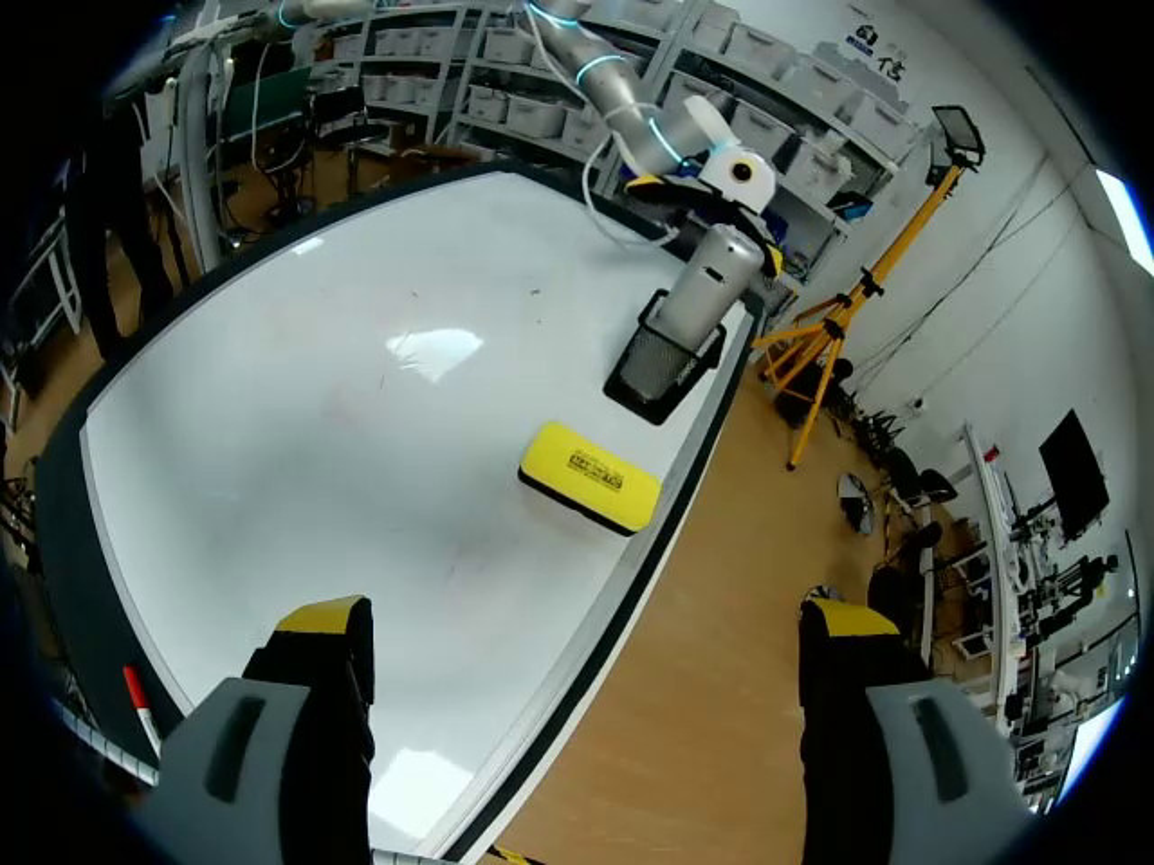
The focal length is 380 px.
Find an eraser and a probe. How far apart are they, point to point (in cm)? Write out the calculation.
Eraser: at (586, 476), depth ≈ 29.4 cm
Probe: at (713, 291), depth ≈ 28.0 cm
Gap across the image ≈ 18.1 cm
Depth gap = 29.4 − 28.0 = 1.4 cm
Total distance = √(gap across the image² + depth gap²) = √(18.1² + 1.4²) = 18.2 cm
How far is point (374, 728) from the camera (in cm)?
16.5
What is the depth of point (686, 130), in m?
0.38
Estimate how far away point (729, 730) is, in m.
0.91
